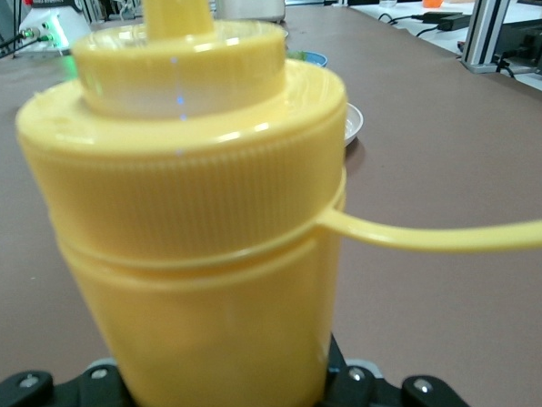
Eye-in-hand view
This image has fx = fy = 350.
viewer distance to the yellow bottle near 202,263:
7.2 centimetres
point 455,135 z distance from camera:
41.7 centimetres
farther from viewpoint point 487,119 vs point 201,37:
point 487,119
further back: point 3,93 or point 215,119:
point 3,93
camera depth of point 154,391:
9.3 centimetres
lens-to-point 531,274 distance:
23.3 centimetres
